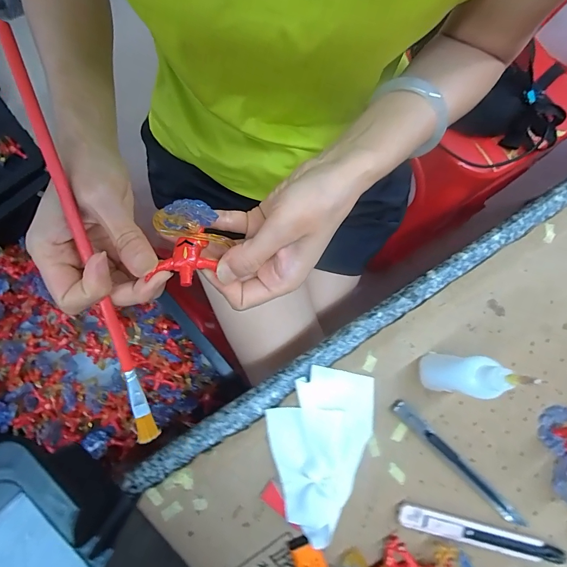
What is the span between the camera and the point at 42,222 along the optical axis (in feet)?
0.62

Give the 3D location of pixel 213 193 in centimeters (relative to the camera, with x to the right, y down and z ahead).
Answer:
(-8.7, -11.1, 41.3)

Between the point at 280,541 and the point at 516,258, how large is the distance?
1.056ft

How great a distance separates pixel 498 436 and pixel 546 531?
0.238 ft

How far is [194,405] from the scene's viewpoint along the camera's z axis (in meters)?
0.46

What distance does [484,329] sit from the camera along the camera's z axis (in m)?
0.34

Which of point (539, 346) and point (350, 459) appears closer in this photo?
point (350, 459)

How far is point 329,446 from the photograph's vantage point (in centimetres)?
28.8

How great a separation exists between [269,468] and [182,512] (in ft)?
0.25

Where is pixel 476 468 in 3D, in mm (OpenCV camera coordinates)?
(155, 151, 317)

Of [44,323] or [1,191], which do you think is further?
[44,323]

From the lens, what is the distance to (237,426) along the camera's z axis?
306mm

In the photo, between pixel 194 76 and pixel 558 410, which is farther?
pixel 558 410

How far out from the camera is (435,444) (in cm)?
31.0

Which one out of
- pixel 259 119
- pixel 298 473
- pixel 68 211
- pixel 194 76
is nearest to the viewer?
pixel 68 211

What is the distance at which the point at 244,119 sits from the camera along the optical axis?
323 millimetres

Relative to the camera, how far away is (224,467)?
288 mm

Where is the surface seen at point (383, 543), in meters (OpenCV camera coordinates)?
(0.076, 0.205, 0.301)

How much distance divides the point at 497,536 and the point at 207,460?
235mm

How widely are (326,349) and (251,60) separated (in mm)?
244

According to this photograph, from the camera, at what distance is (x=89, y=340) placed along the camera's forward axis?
0.51 meters

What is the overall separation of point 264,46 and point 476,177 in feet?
1.88

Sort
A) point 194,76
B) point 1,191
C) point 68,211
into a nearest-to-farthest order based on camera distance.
point 68,211 → point 194,76 → point 1,191
